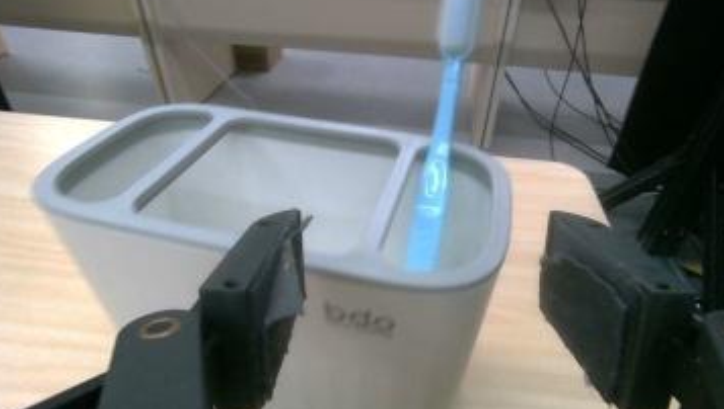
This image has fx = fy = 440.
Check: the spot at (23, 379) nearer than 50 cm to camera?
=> yes
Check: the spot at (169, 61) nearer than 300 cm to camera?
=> yes
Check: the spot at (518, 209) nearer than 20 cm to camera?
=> no
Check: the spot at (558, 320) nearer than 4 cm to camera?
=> no
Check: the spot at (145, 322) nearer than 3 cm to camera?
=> no
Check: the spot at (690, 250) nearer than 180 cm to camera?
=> yes
